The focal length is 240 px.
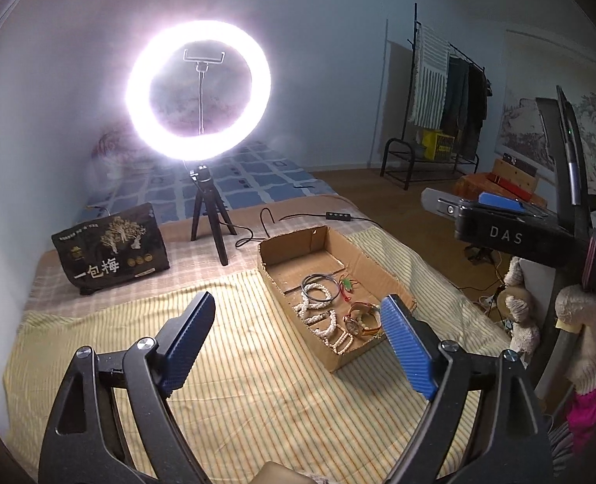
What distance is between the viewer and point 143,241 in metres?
0.394

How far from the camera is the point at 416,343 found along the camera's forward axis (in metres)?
0.080

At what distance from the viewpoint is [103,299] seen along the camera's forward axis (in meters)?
0.350

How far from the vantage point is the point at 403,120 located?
207.0 cm

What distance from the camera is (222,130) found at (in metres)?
0.389

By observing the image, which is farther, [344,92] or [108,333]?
[344,92]

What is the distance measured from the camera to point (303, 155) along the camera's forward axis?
1892 mm

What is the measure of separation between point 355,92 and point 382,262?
1.819 meters

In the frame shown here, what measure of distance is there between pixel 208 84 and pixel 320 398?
1.689 ft

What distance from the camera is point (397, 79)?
1781 millimetres

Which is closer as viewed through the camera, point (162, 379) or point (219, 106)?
point (162, 379)

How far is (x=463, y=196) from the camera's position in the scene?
139.2 cm

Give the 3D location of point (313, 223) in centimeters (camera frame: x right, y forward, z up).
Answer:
(4.0, 63.0, 4.8)

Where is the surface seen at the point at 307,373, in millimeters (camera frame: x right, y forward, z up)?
(14, 301, -184)

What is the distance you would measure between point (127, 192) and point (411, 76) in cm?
207.6

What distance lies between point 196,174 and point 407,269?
48.3 cm

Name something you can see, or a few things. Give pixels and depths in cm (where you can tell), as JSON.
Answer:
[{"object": "dark metal bangle", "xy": [320, 285]}, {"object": "black snack bag", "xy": [111, 250], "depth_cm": 36.1}, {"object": "open cardboard box", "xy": [376, 270], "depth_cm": 41.3}, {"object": "black tripod", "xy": [213, 218], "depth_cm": 46.3}, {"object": "brown-strapped watch", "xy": [355, 319], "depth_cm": 37.5}]

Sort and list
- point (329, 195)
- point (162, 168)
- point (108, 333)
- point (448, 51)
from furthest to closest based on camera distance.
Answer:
1. point (448, 51)
2. point (162, 168)
3. point (329, 195)
4. point (108, 333)
